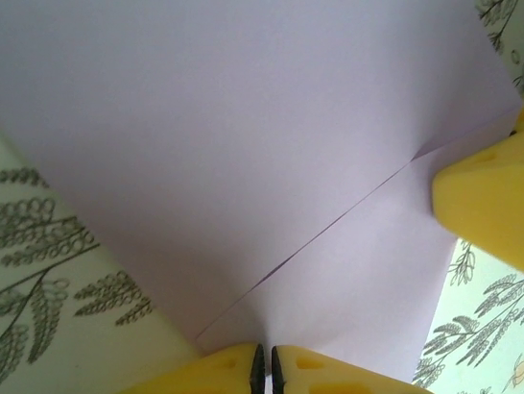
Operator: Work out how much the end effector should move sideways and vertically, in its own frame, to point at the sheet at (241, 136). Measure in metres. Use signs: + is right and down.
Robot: -0.006, -0.055
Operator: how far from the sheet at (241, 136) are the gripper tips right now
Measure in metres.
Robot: 0.055
